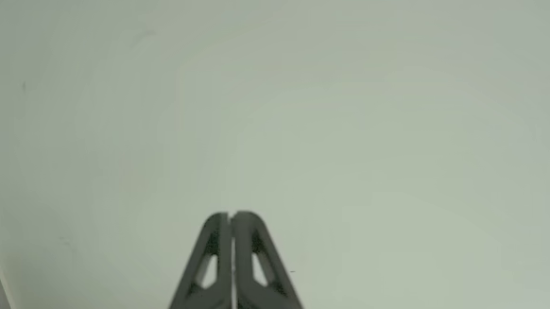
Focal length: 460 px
Query: What's the depth of the spot at pixel [153, 92] in this frame?
Result: 63.0 cm
Query: Tell me how far into the scene the spot at pixel [478, 183] sits, measured from the camera.
Result: 73.3 cm
Query: Does the spot at pixel [310, 85] lie beyond 130 cm of the camera?
Result: Nope
Query: I'd like the distance from the camera to the spot at pixel [61, 230].
Result: 73.5 cm
